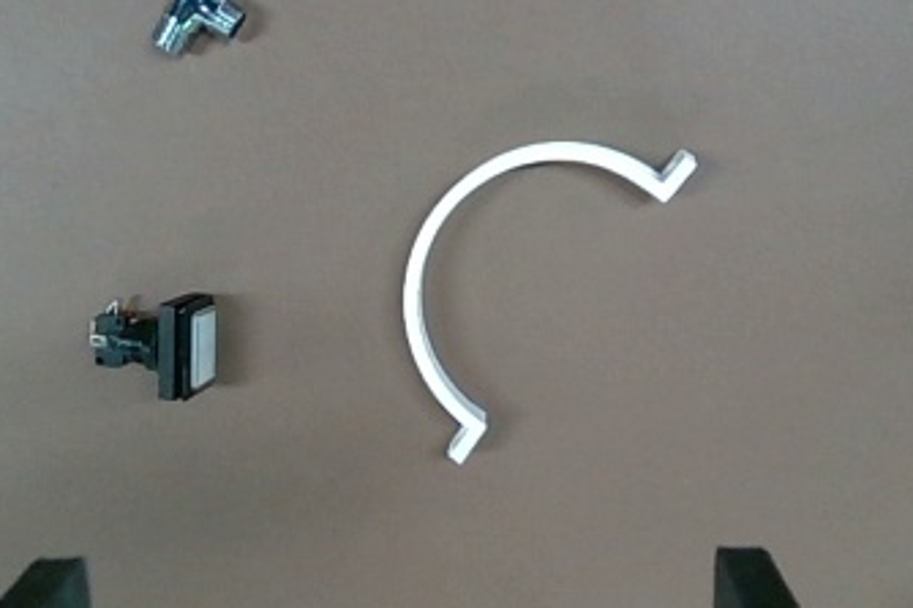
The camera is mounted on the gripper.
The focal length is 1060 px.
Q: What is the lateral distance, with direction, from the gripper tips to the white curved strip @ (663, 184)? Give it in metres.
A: Right: 0.105 metres.
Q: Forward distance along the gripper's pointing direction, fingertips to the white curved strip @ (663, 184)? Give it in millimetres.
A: About 371 millimetres.
